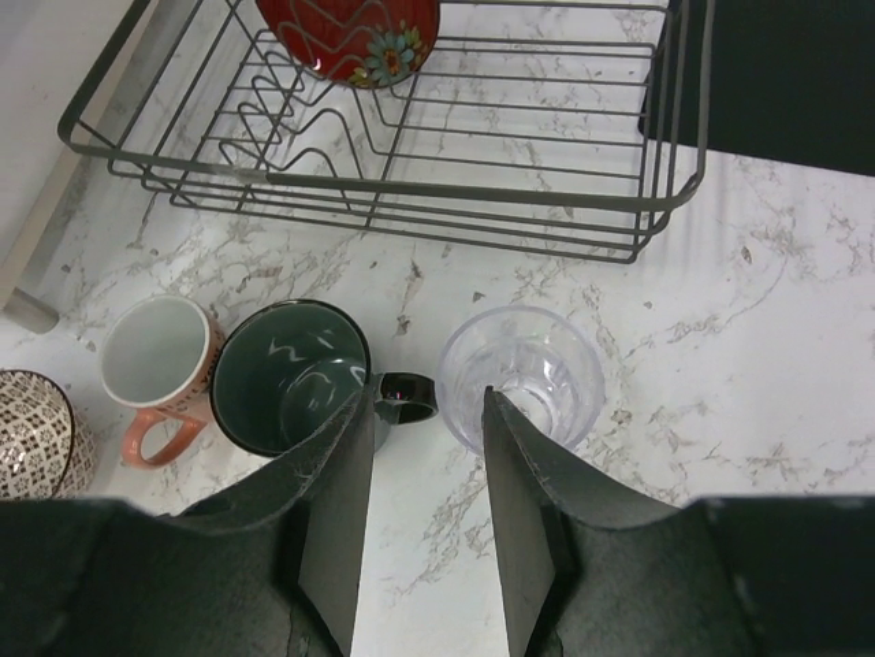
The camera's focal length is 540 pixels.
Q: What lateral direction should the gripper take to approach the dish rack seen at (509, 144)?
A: right
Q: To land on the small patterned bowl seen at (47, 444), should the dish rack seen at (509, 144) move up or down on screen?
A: down
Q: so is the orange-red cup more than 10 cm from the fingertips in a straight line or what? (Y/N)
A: Y.
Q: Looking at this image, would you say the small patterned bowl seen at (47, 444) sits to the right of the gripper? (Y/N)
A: N.
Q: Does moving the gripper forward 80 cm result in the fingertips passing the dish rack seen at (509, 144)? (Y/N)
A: Y.
